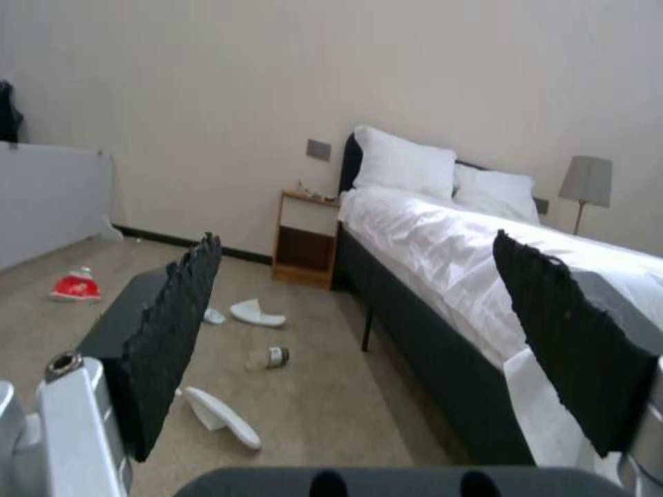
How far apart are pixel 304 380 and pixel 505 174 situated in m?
2.207

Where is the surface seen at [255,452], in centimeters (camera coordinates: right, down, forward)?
(-20.2, 40.3, 88.8)

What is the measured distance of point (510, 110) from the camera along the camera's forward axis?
265.0cm

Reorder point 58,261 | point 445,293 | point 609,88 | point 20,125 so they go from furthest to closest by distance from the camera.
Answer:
point 609,88
point 20,125
point 58,261
point 445,293

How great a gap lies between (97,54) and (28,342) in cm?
168.7

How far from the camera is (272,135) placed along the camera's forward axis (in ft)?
7.946

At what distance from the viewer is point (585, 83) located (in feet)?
8.849

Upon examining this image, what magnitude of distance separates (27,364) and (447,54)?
2679 millimetres

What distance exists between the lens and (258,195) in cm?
245.7

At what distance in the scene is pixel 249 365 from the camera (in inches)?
48.53

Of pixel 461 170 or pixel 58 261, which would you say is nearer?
pixel 58 261

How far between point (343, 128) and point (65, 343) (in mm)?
1915

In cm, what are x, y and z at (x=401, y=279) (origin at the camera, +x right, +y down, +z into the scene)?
(25.9, 8.3, 125.1)

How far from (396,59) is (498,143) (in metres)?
0.981

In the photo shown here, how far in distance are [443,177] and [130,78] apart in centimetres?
216.2

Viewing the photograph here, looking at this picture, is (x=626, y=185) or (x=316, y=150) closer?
(x=316, y=150)

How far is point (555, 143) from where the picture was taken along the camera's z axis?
2.759 metres

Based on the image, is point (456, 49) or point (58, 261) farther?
point (456, 49)

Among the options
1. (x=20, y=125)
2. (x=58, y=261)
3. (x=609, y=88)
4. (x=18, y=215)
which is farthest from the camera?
(x=609, y=88)

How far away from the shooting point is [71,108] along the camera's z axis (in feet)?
7.155

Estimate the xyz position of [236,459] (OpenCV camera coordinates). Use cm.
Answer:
(-24.0, 39.8, 84.8)

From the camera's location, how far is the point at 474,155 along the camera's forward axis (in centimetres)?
267.4

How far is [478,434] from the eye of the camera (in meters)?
0.791
